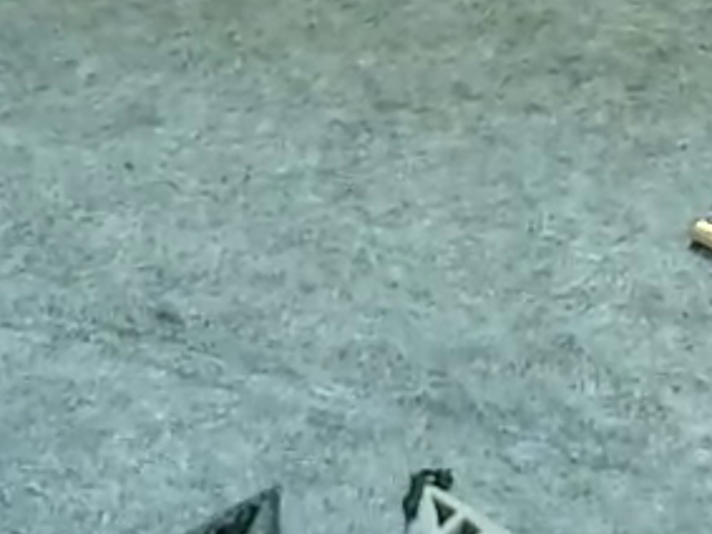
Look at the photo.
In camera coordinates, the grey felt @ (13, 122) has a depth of 29cm.
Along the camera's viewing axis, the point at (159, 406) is 23cm out.
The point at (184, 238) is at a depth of 26cm.
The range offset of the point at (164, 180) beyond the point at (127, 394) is 4cm.
